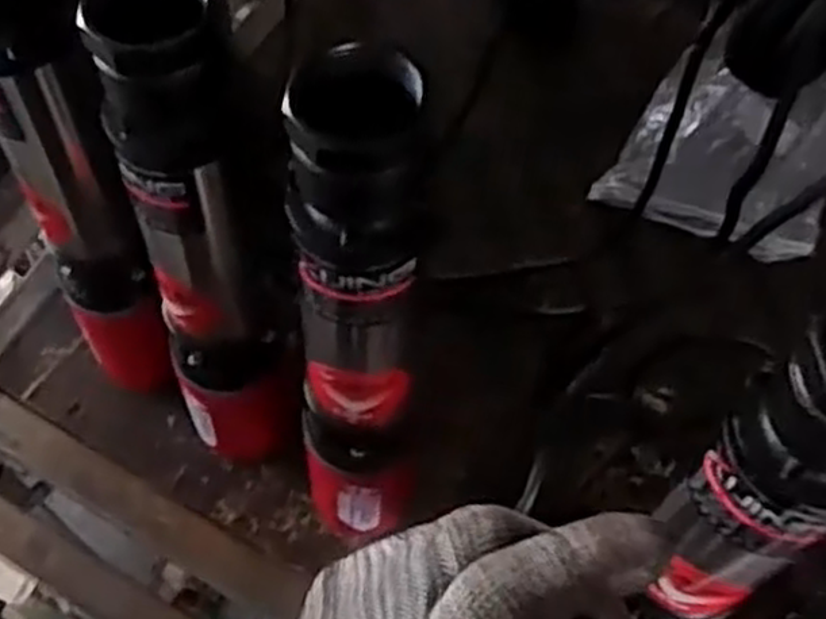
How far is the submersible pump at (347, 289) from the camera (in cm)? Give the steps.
Opposite edges: (350, 40), (366, 542)
Physical size ≈ 26.9 cm
Apparent size = √((366 − 350)² + (542 − 40)²) = 502 px
Focal length ≈ 980 px
Depth = focal length × physical size / apparent size = 980 × 26.9 / 502 = 52.5 cm
